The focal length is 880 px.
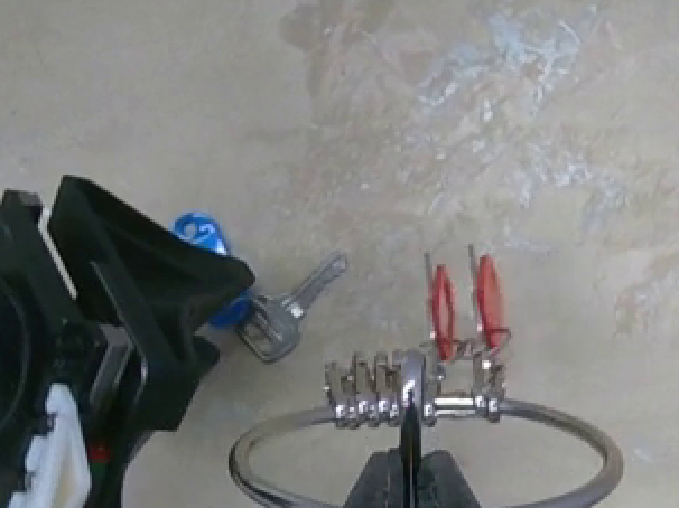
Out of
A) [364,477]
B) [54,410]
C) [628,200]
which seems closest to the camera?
[364,477]

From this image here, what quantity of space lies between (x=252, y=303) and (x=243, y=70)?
3.75 inches

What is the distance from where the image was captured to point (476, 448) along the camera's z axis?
341mm

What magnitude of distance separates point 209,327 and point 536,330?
0.434 ft

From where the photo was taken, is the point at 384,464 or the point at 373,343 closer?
the point at 384,464

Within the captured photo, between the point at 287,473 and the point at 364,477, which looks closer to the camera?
the point at 364,477

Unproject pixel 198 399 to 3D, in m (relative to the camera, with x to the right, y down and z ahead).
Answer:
(-0.057, 0.060, 0.361)

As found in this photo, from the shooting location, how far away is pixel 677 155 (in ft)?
1.13

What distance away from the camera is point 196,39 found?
38.1 cm

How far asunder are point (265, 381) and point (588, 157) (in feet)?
0.52

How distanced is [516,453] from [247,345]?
0.12m

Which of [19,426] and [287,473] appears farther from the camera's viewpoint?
[287,473]

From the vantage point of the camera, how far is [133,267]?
0.962 ft

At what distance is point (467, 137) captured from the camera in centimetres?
35.9

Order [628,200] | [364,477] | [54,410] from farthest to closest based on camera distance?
[628,200]
[54,410]
[364,477]

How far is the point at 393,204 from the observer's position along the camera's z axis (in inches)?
14.15

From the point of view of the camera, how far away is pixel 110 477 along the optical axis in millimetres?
235

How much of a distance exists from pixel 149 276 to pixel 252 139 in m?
0.10

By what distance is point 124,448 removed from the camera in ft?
0.76

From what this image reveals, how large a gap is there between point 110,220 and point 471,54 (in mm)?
158

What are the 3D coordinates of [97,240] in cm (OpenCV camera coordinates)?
(-7.0, -0.3, 26.6)

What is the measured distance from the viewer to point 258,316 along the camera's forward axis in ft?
1.18

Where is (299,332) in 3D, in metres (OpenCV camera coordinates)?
(-0.016, 0.032, 0.358)
